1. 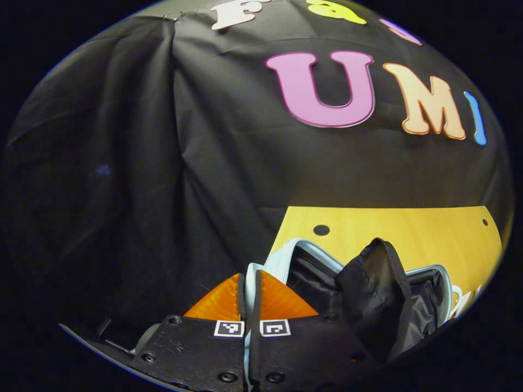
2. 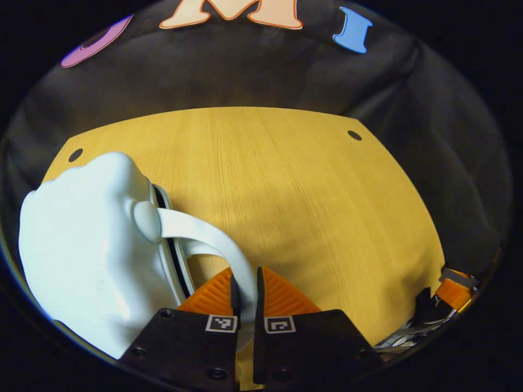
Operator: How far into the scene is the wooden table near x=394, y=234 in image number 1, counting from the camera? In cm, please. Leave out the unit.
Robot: 43.5
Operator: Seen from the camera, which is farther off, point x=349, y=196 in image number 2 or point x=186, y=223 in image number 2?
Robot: point x=349, y=196 in image number 2
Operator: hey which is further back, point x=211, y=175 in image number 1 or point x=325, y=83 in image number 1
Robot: point x=211, y=175 in image number 1
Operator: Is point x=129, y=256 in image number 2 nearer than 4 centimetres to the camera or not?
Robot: no
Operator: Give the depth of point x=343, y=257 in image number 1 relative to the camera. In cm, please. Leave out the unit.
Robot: 41.9
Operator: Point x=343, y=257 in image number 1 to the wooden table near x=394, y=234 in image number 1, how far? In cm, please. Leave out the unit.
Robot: 21.6
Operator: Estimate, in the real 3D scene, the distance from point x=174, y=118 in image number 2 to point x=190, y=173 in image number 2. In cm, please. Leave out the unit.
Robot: 24.4
